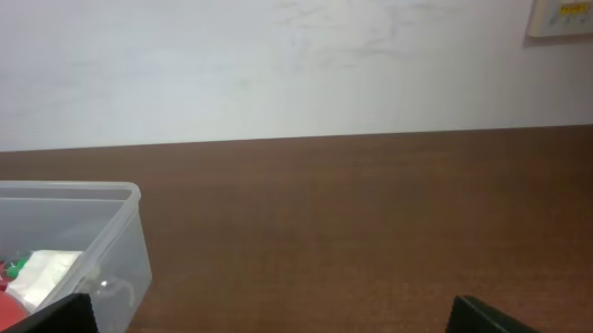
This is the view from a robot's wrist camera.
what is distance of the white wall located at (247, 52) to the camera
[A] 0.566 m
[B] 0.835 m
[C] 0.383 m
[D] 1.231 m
A
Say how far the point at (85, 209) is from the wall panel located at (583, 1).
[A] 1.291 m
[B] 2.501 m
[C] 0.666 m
C
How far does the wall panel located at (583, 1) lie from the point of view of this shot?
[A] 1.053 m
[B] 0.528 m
B
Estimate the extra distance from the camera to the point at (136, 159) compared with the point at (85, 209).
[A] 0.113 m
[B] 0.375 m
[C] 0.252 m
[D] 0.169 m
C
